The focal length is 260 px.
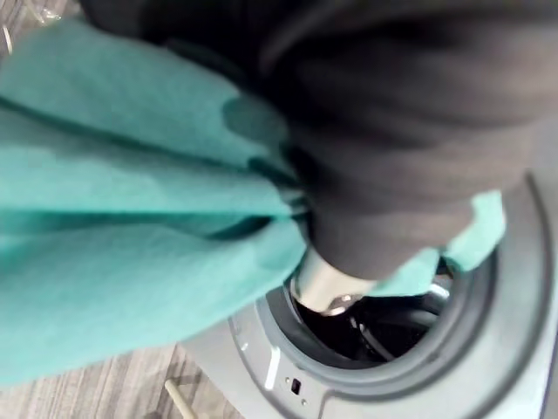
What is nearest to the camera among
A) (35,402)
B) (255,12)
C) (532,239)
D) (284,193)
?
(255,12)

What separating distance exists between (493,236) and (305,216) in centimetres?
7.6

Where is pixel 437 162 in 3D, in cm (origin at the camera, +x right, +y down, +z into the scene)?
(3.2, -1.2, 5.5)

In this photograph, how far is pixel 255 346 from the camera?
415mm

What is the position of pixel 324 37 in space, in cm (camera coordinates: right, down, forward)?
(0.8, -3.5, 5.1)

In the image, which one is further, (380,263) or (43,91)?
(380,263)

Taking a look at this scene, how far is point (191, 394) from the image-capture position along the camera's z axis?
75.6 centimetres

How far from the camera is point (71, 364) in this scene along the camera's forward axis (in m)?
0.066

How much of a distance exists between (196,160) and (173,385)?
824 millimetres

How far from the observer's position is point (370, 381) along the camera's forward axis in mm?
288

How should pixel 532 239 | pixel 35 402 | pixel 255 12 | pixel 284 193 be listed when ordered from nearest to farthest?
pixel 255 12, pixel 284 193, pixel 532 239, pixel 35 402

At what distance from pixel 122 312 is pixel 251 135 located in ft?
0.179

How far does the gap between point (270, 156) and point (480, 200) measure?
0.064 m

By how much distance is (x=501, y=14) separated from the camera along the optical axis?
38mm

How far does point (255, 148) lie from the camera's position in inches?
2.69

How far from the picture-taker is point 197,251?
0.069 meters

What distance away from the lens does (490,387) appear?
0.700ft

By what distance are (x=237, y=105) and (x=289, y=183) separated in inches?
0.95

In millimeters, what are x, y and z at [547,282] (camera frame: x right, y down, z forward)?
(202, 49, 201)

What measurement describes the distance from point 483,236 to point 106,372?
30.98 inches

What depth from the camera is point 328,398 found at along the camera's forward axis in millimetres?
317

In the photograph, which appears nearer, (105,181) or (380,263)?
(105,181)

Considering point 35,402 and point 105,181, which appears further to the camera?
point 35,402
